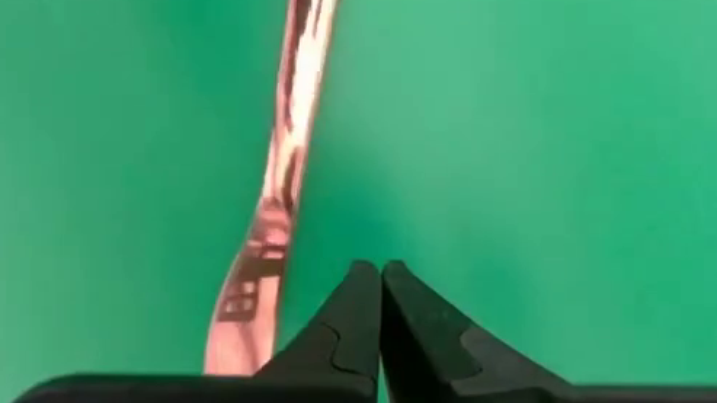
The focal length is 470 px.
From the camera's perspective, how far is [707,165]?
14.9 centimetres

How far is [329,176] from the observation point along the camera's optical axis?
143 millimetres

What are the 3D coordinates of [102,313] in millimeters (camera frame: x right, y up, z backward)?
(-79, -34, -139)

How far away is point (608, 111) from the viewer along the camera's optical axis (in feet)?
0.48

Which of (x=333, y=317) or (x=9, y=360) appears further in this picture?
(x=9, y=360)

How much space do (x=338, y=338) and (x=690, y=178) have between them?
13.5cm

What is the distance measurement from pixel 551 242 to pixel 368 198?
0.06 m

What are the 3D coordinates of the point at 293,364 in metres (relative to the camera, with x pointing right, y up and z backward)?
(-0.008, -0.021, -0.060)

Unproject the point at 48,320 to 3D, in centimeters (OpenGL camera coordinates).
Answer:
(-9.5, -3.7, -13.8)

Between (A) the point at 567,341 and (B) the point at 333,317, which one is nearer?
(B) the point at 333,317

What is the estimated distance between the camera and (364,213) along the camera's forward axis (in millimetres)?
143

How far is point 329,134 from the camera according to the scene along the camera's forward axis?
143 millimetres

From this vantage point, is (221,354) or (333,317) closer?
(333,317)

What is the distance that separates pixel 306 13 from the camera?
5.37 inches

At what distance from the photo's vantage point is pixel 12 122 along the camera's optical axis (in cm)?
13.7

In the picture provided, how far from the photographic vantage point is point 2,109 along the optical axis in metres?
0.14

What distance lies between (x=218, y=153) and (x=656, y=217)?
5.34 inches

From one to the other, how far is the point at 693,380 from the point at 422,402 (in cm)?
12.4

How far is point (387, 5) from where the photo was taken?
0.471ft

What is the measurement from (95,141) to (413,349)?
0.388 feet
